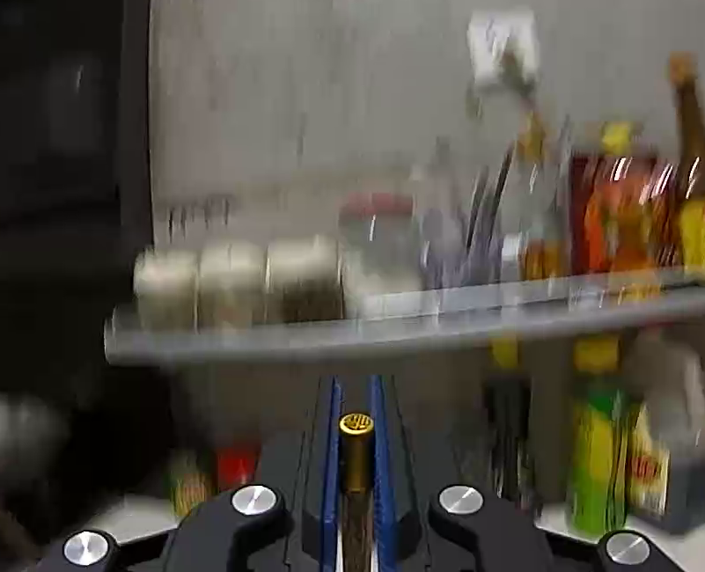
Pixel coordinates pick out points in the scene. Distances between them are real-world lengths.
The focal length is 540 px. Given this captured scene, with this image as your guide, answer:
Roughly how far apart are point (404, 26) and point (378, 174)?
0.672ft

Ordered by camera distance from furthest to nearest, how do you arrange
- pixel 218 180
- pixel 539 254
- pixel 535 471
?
pixel 218 180
pixel 535 471
pixel 539 254

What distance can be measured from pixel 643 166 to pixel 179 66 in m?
0.64

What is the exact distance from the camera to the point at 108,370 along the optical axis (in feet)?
2.46

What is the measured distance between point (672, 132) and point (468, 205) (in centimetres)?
31.5

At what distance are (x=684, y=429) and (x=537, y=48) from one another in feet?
1.65

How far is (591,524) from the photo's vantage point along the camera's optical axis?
0.56 meters

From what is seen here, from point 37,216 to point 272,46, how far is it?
1.445 feet

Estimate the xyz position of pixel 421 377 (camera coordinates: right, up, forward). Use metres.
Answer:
(0.086, -0.115, 0.673)

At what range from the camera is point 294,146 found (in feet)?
2.29

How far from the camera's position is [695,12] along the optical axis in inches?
22.55

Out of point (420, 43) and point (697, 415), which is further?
point (420, 43)

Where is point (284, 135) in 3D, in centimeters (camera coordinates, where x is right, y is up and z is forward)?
(-9.0, 20.0, 69.9)

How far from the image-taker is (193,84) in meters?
0.72

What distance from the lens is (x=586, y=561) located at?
0.07 meters

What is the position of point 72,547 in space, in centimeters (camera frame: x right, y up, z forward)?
(-4.0, -3.9, 6.5)

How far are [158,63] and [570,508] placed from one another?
838 mm

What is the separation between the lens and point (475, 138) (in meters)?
0.65

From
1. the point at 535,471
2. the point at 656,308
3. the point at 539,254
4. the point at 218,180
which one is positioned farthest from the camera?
the point at 218,180

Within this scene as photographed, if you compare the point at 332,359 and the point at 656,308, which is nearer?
the point at 656,308

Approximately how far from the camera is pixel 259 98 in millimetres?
703

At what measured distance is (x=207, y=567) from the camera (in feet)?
0.21

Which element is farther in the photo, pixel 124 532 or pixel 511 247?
pixel 124 532
